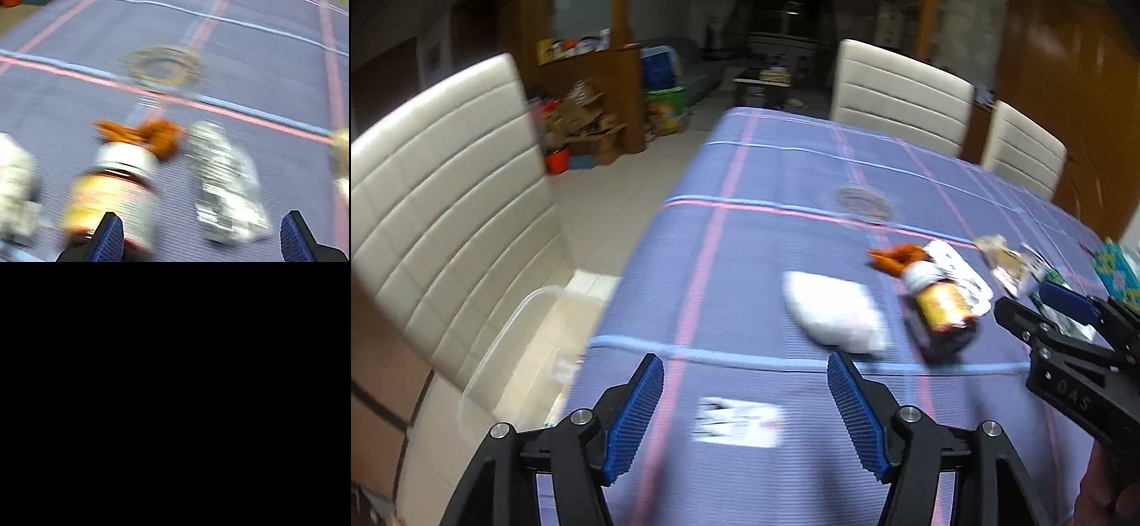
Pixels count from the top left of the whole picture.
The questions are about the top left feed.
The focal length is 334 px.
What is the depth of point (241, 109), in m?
0.272
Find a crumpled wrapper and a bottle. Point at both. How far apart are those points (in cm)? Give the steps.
Crumpled wrapper: pixel (225, 190), depth ~ 18.5 cm
Bottle: pixel (117, 199), depth ~ 14.7 cm
Gap in the image plane ~ 5.2 cm
Depth gap = 18.5 - 14.7 = 3.8 cm
Straight-line distance = sqrt(gap in the image plane**2 + depth gap**2) = sqrt(5.2**2 + 3.8**2) = 6.4 cm
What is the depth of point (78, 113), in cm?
24.2
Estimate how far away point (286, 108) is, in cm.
28.1
